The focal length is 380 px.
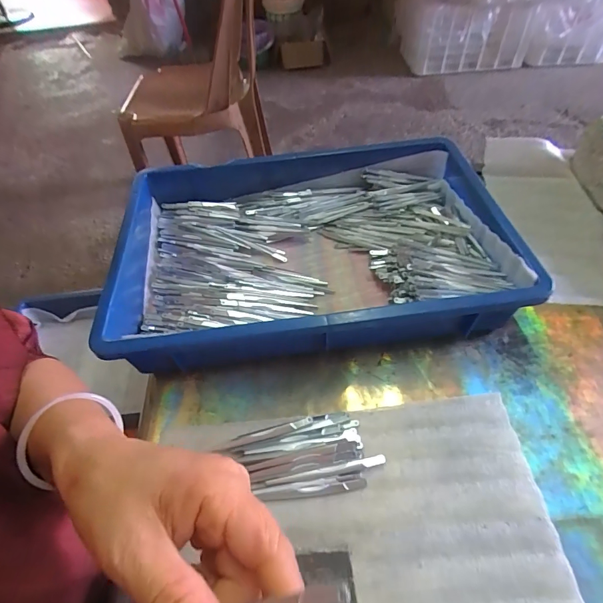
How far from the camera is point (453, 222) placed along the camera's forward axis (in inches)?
17.90

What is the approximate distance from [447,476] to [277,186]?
410 millimetres

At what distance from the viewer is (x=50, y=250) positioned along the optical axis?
4.695 ft

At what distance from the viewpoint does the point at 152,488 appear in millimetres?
167

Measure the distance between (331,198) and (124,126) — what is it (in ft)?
3.00

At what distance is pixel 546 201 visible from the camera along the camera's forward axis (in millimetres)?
530

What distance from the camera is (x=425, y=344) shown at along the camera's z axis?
40.1cm

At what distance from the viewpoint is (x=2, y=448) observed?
24.1 centimetres

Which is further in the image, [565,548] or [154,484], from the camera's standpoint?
[565,548]

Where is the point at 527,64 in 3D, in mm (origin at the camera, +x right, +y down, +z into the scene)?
(1206, -1267, 2010)

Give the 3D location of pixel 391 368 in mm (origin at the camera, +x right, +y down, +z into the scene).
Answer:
(93, 69, 390)

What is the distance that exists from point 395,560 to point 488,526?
7.8 centimetres

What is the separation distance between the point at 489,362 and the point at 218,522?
32.3 cm

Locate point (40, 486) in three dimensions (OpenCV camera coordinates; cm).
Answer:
(-17.4, 12.4, 25.1)

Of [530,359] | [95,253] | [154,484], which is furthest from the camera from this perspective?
[95,253]

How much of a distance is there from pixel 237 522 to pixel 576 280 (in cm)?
46.2

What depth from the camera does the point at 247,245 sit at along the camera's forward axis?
49.2cm

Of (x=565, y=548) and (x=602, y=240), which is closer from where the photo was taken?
(x=565, y=548)

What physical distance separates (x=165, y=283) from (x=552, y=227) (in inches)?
19.73

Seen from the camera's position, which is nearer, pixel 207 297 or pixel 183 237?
pixel 207 297

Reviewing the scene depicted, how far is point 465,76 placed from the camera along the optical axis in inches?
80.75

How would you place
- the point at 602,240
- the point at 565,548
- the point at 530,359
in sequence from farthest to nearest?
the point at 602,240, the point at 530,359, the point at 565,548

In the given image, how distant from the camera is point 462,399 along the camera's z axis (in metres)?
0.36
